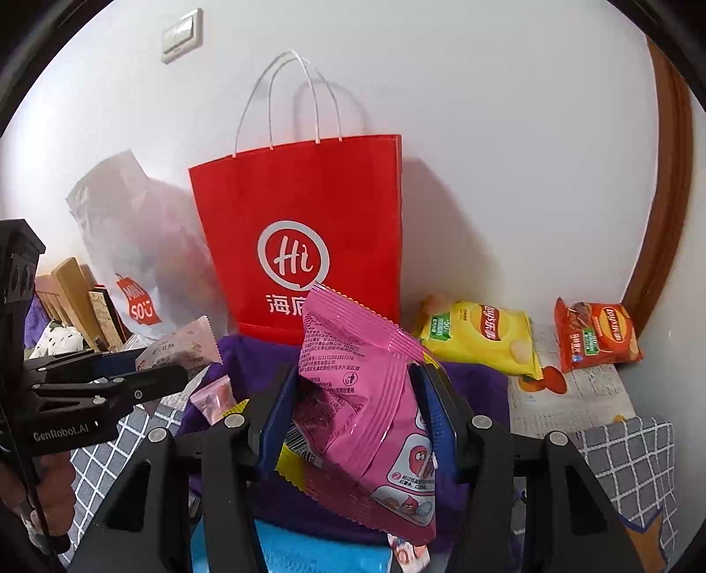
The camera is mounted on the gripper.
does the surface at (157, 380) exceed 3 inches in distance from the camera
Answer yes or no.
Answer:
Yes.
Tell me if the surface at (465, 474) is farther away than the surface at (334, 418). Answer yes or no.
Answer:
No.
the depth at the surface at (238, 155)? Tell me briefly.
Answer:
Estimated at 8.8 inches.
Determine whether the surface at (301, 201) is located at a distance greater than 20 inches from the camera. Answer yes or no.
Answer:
No.
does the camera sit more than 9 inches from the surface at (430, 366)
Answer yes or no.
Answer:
No.
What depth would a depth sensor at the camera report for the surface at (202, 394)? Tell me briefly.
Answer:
Maybe 10.1 inches.
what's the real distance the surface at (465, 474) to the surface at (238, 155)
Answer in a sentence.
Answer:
They're about 11.6 inches apart.
